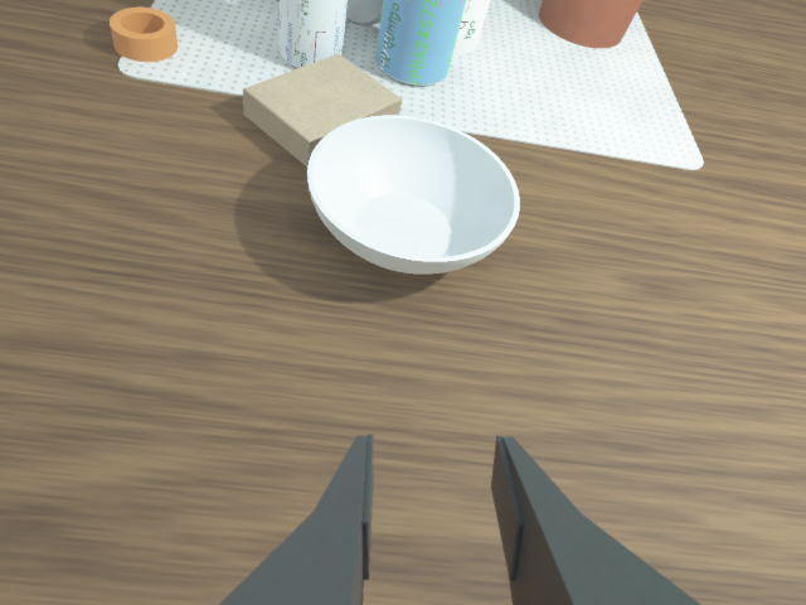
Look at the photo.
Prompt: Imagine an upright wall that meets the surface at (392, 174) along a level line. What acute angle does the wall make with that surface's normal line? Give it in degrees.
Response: 41°.

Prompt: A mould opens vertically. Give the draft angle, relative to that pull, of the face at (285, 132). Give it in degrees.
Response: 1°.

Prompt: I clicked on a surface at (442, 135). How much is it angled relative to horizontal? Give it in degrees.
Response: 76°.

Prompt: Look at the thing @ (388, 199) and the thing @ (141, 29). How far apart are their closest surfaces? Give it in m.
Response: 0.183 m.

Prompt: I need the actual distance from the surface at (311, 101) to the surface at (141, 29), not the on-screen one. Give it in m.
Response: 0.174 m.

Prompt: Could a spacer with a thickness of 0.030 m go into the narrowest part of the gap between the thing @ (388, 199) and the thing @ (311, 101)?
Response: No.

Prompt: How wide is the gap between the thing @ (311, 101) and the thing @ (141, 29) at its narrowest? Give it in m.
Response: 0.092 m.

